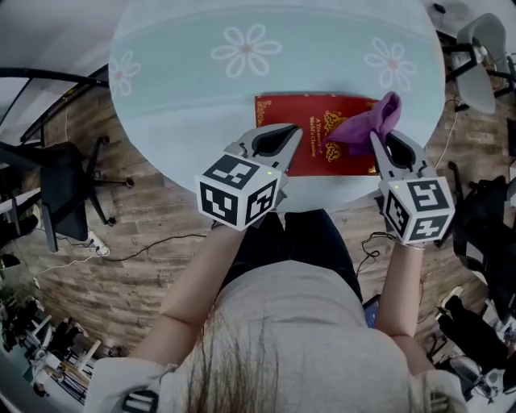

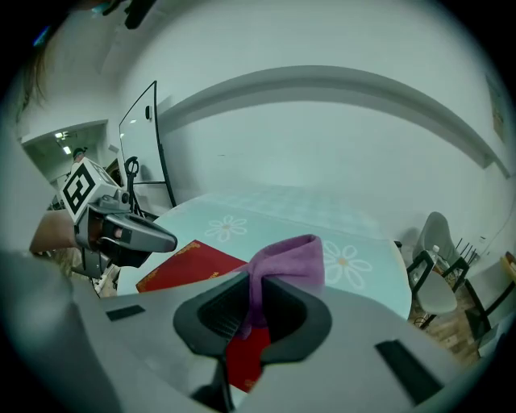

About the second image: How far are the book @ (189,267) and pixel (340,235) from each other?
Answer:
41.8 centimetres.
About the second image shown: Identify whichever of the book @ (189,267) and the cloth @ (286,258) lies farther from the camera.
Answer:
The book.
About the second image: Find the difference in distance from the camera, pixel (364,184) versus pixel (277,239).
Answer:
29.5 centimetres.
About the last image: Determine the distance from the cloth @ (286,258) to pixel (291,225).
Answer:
31.2 centimetres.
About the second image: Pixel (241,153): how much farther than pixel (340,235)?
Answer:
50.7 centimetres.
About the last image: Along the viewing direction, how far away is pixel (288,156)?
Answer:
75.4 centimetres.
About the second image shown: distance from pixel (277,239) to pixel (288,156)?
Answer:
61.3 centimetres.
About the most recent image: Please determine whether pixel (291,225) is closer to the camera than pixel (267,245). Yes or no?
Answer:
No.
